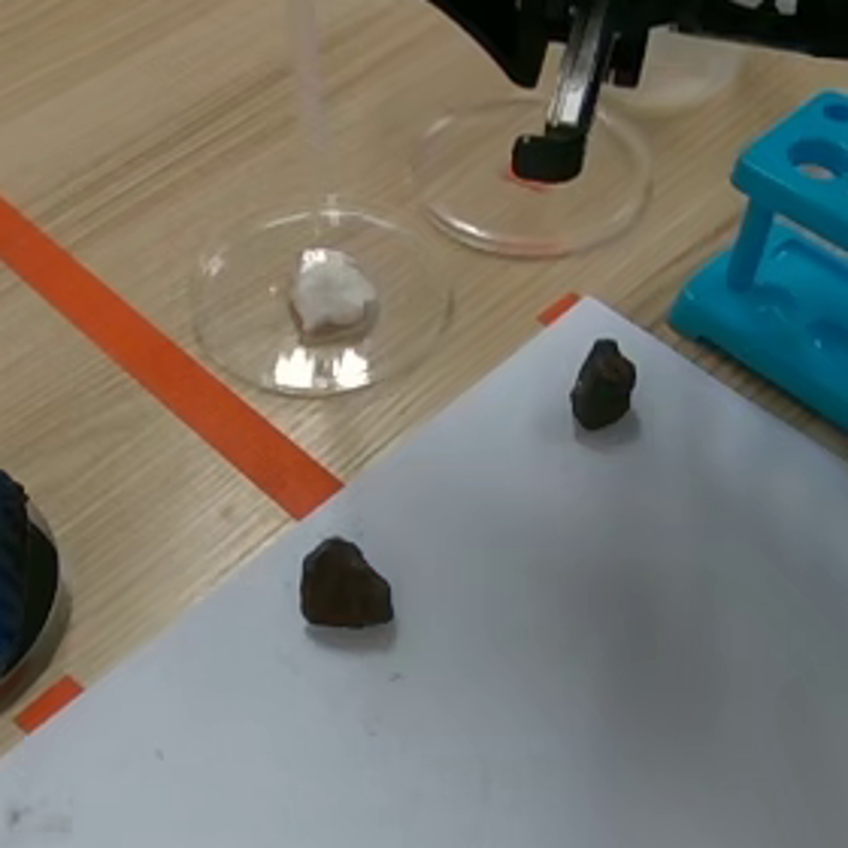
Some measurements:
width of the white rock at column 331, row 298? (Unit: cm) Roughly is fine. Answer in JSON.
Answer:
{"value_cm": 3}
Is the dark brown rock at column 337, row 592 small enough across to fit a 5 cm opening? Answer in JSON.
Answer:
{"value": true}
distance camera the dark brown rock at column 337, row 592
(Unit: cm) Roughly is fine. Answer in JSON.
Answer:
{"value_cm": 34}
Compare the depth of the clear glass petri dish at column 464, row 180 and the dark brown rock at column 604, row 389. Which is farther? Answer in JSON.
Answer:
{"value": "clear glass petri dish"}
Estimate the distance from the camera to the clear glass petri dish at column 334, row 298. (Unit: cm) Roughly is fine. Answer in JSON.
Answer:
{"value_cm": 41}
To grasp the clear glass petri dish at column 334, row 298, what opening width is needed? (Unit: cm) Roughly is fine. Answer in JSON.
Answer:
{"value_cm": 9}
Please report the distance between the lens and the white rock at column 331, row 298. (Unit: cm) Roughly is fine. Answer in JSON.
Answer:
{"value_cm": 41}
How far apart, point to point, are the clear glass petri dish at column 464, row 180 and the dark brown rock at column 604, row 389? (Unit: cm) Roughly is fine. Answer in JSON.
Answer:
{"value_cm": 13}
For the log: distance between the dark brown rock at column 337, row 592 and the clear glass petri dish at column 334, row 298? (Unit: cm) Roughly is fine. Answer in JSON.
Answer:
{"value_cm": 12}
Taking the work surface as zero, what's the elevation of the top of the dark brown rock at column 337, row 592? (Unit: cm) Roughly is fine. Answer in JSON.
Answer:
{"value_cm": 2}
